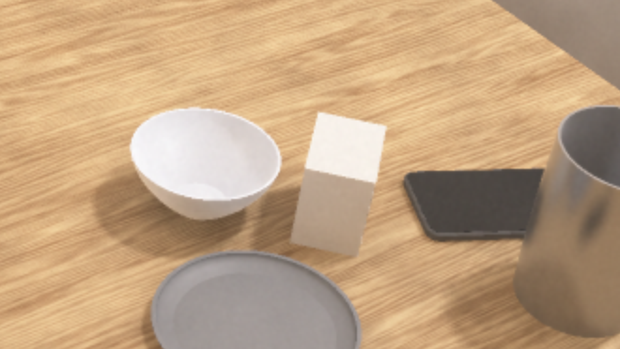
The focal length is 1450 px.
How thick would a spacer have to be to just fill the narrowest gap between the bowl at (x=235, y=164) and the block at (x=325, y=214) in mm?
18 millimetres
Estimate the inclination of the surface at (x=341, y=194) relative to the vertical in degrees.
0°
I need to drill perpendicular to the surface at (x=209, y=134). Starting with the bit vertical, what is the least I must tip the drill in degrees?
58°
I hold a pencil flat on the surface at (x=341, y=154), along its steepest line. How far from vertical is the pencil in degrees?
90°
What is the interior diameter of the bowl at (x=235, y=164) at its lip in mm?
105 millimetres
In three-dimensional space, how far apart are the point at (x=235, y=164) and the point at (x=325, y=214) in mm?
93 millimetres
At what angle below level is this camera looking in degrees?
37°
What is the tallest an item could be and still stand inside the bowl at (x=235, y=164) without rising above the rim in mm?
45 millimetres
